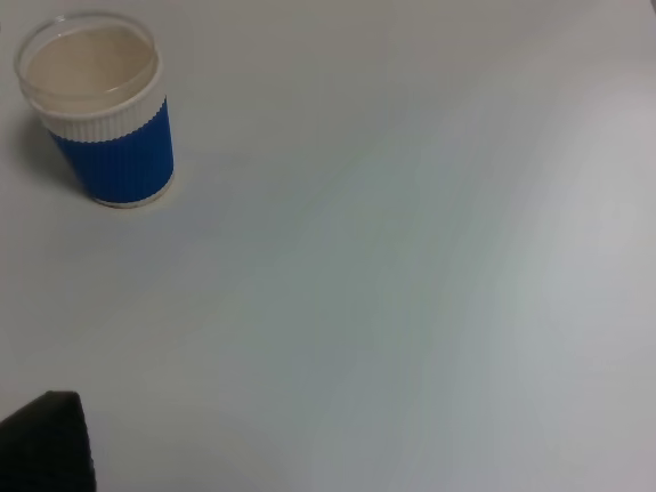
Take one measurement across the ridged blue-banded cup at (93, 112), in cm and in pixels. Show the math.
Actual size ≈ 6.6 cm
Endpoints: (45, 128), (163, 89)
Size in pixels = √((163 − 45)² + (128 − 89)²) = 124 px
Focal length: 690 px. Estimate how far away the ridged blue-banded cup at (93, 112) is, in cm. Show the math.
Distance = focal length × actual size ÷ size in pixels = 690 × 6.6 ÷ 124 = 36.7 cm
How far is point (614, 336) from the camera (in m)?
0.39
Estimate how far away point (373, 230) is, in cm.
43.3
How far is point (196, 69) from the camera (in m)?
0.52
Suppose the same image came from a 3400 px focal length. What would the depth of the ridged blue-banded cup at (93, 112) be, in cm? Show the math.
Distance = focal length × actual size ÷ size in pixels = 3400 × 6.6 ÷ 124 = 181.0 cm
